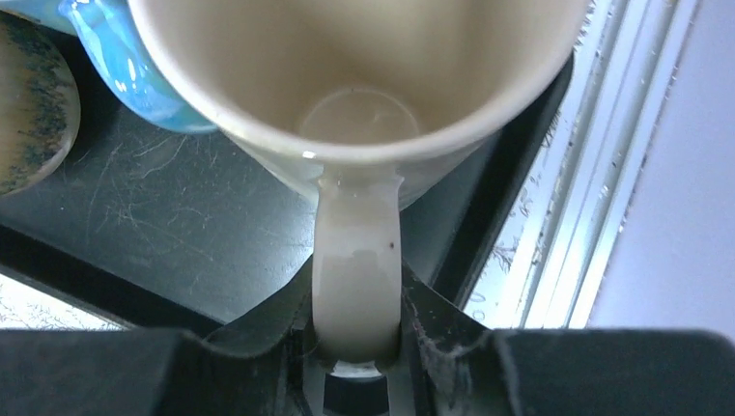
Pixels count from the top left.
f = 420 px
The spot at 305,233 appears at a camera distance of 0.24 meters.
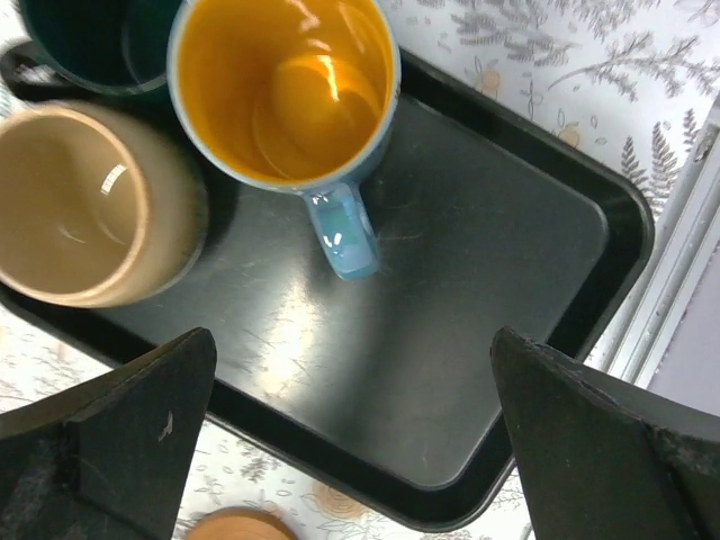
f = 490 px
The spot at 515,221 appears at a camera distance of 0.29 meters.
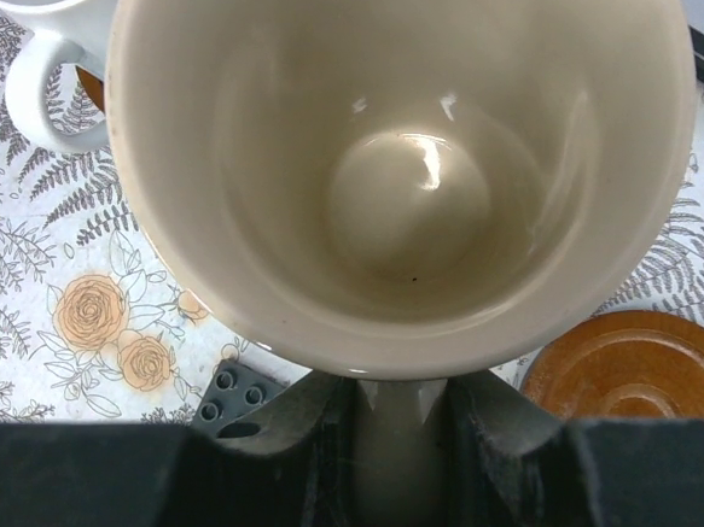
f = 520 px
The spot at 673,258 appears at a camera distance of 0.23 meters.
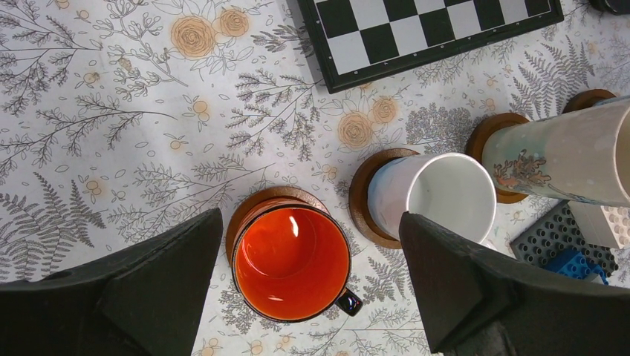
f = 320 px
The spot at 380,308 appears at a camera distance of 0.35 meters.
